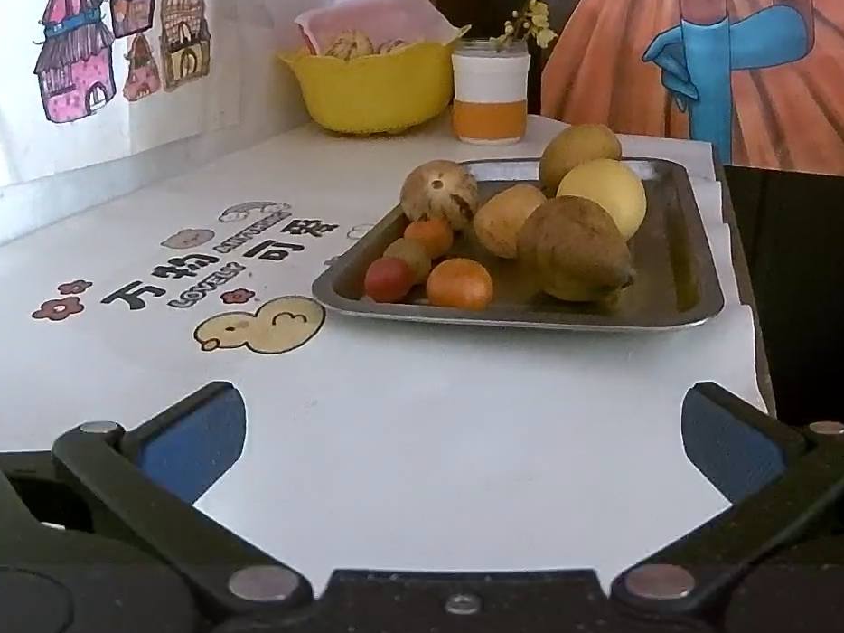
### For someone behind the camera facing the same way, is the brown pear-shaped fruit at pixel [572, 250] on their left-hand side?
no

### If the brown pear-shaped fruit at pixel [572, 250] and the orange-and-white jar at pixel [489, 90] were slid sideways until both sat on one line of sight from the camera, which would block the view of the other, the brown pear-shaped fruit at pixel [572, 250] or the orange-and-white jar at pixel [489, 90]?
the brown pear-shaped fruit

### To drag the brown pear-shaped fruit at pixel [572, 250] toward the centre of the photo, which way should it be pulled, left or right?
left

### Pulled directly away from the camera, would the orange-and-white jar at pixel [489, 90] lead the way ahead of the brown pear-shaped fruit at pixel [572, 250]?
yes

